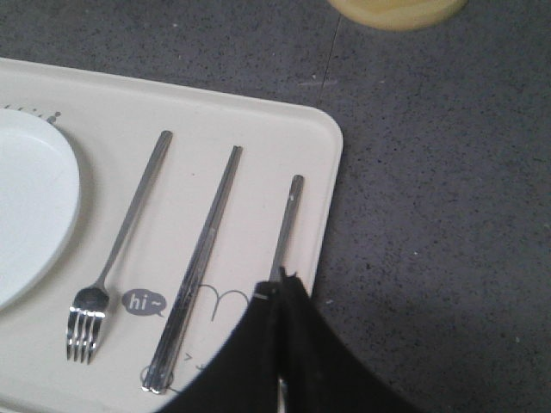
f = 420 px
3D dist pixel (98,210) to pixel (46,126) (cm) = 8.1
depth at the fork (cm) = 31.5
deeper object, pixel (150,398) vs pixel (255,197) = pixel (255,197)
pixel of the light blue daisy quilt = Can't see any light blue daisy quilt
